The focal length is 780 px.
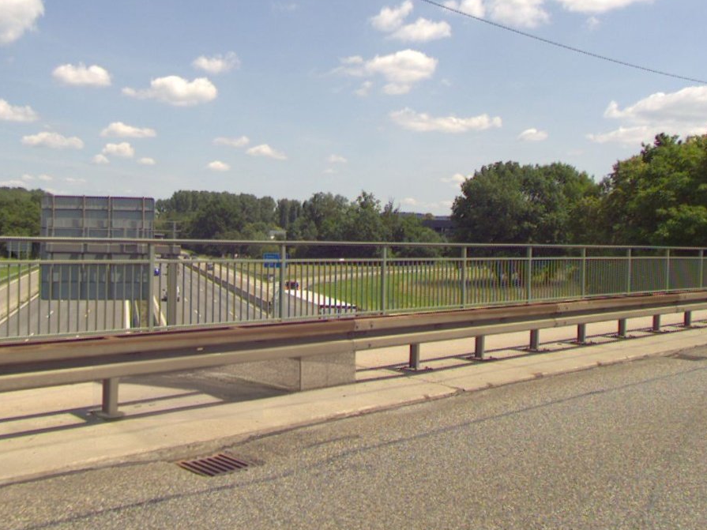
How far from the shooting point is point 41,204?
3136 cm

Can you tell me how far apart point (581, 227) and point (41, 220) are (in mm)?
34011

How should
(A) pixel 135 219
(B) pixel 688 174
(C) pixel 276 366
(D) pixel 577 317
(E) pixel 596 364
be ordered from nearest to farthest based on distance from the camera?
(C) pixel 276 366
(E) pixel 596 364
(D) pixel 577 317
(A) pixel 135 219
(B) pixel 688 174

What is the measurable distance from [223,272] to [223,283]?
6.4 inches

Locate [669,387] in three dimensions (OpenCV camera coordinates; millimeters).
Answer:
(3272, 1237, 8900)

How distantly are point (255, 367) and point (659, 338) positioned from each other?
7.18m

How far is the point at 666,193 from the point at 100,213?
1122 inches

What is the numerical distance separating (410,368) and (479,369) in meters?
0.78

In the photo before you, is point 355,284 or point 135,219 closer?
point 355,284

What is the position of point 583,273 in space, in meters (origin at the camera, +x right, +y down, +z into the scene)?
(5.24, 0.17, 19.26)

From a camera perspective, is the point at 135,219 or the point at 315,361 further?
the point at 135,219

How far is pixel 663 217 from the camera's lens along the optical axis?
149 ft

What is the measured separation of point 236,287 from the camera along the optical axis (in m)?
11.4

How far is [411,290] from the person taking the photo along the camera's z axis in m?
14.5

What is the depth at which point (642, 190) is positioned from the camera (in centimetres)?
4370

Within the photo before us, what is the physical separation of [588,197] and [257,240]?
4126 centimetres

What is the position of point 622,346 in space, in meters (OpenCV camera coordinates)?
(3.69, 1.09, 11.71)

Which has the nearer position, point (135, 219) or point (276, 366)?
point (276, 366)

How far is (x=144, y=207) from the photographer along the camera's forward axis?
32653mm

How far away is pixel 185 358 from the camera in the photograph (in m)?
6.31

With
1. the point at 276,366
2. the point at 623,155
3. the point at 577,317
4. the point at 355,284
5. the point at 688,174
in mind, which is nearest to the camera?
the point at 276,366

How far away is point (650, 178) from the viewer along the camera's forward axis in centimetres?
4467

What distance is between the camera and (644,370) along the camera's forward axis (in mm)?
10160
